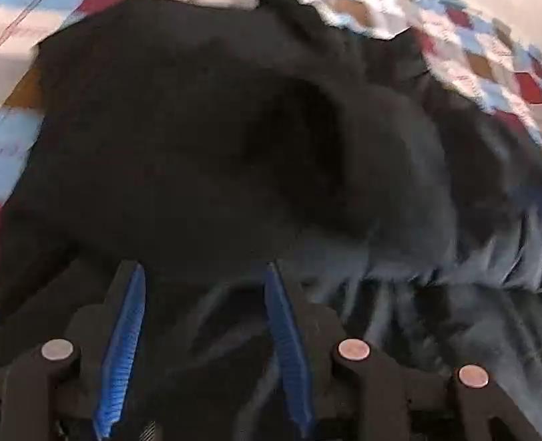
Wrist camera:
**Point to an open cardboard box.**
not in view

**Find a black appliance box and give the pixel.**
not visible

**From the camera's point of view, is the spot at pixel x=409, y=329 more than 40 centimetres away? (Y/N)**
N

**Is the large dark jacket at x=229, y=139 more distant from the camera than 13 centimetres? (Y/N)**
Y

